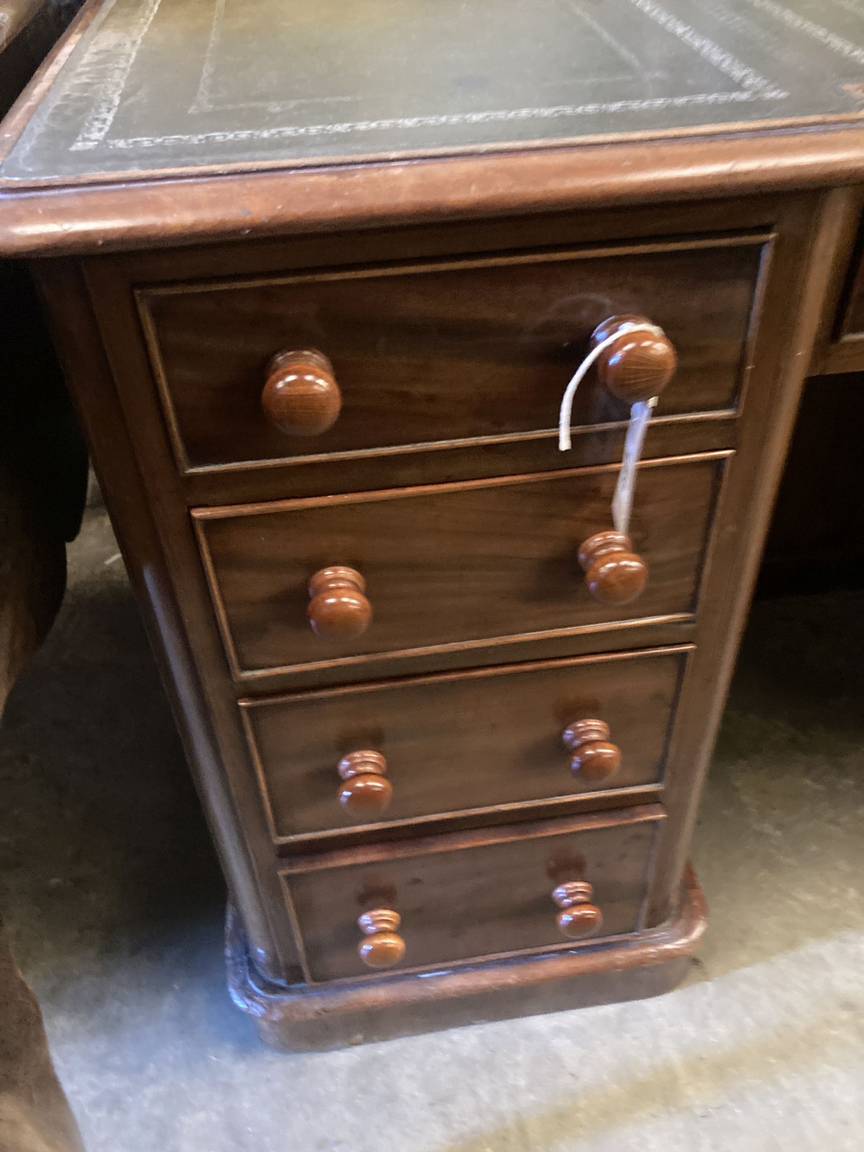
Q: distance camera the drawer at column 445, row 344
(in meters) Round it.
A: Its depth is about 0.73 meters.
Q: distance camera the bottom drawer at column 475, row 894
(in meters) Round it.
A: Its depth is about 1.04 meters.
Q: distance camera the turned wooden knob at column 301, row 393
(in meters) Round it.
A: Its depth is about 0.69 meters.
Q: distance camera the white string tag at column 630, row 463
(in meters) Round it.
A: Its depth is about 0.77 meters.
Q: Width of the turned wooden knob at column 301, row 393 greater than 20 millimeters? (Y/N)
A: Y
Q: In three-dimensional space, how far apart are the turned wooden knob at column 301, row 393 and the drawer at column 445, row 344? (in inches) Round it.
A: I'd say 4 inches.
